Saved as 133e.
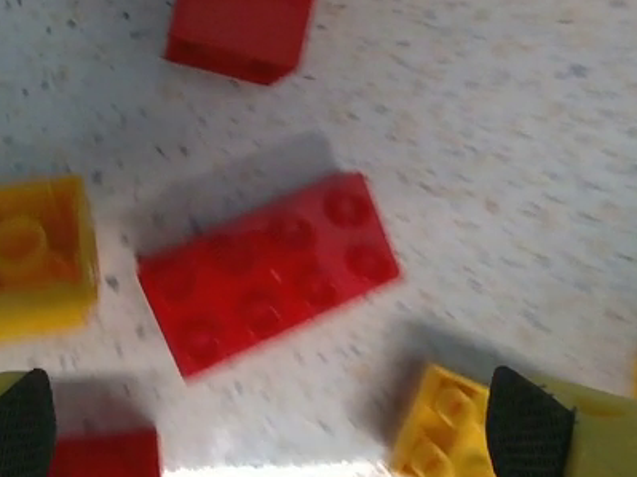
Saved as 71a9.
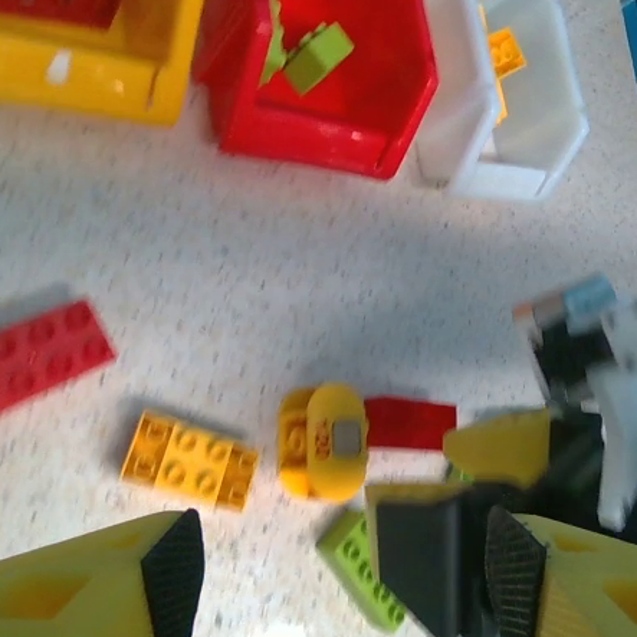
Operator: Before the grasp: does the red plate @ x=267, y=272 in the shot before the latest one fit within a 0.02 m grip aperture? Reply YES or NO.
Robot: NO.
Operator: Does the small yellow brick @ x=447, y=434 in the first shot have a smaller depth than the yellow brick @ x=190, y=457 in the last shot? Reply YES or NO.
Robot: YES.
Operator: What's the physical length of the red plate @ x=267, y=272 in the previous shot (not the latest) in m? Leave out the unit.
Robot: 0.063
